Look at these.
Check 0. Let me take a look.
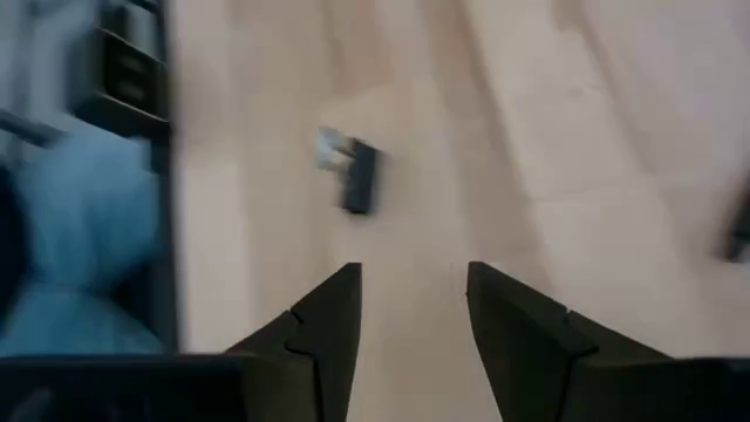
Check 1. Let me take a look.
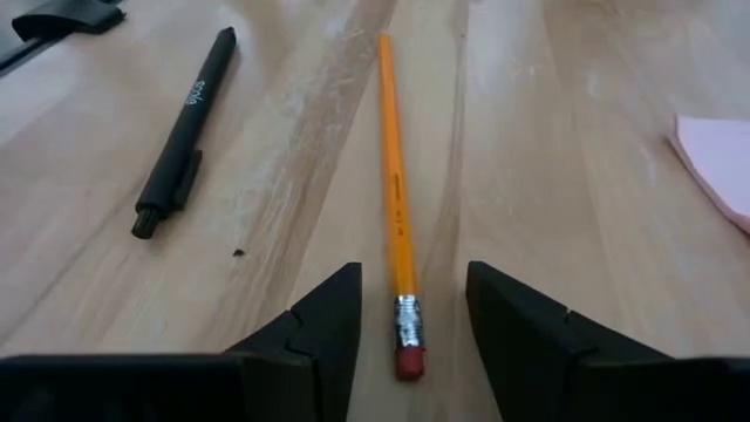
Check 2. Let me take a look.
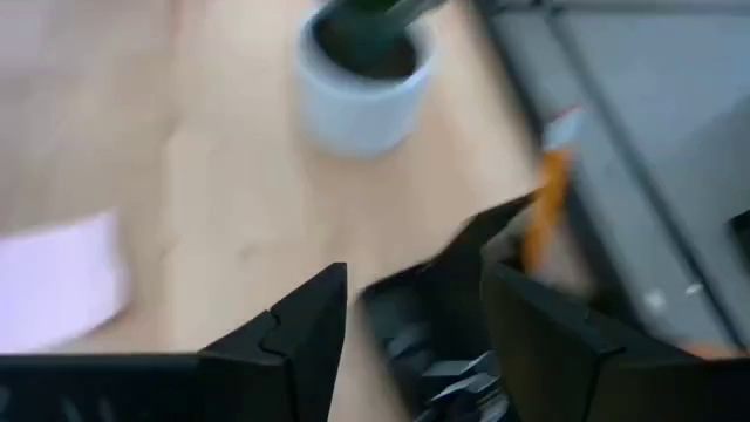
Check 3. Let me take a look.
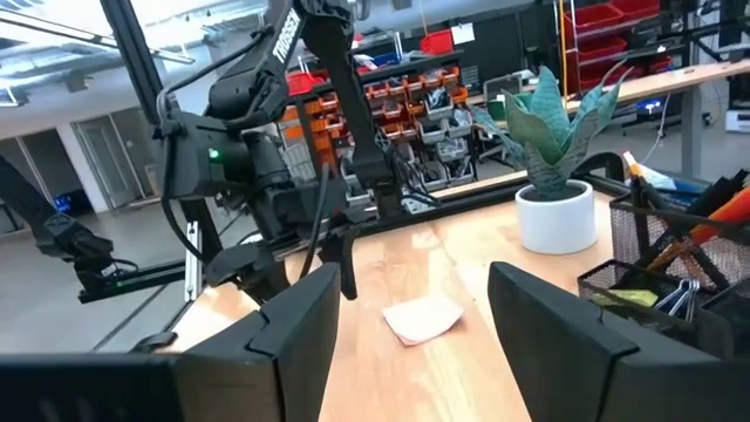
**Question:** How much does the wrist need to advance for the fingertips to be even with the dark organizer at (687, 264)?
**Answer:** 19.8 centimetres

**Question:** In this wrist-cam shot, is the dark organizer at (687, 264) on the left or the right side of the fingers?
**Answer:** Right

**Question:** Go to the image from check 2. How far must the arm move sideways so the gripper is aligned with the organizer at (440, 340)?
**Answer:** 2.8 centimetres right

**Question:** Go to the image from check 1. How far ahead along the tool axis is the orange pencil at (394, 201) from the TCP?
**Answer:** 2.8 centimetres

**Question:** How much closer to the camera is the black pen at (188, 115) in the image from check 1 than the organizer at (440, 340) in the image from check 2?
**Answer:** 7.7 centimetres

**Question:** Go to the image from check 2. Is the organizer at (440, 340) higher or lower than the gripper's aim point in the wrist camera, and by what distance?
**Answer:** 9.9 centimetres down

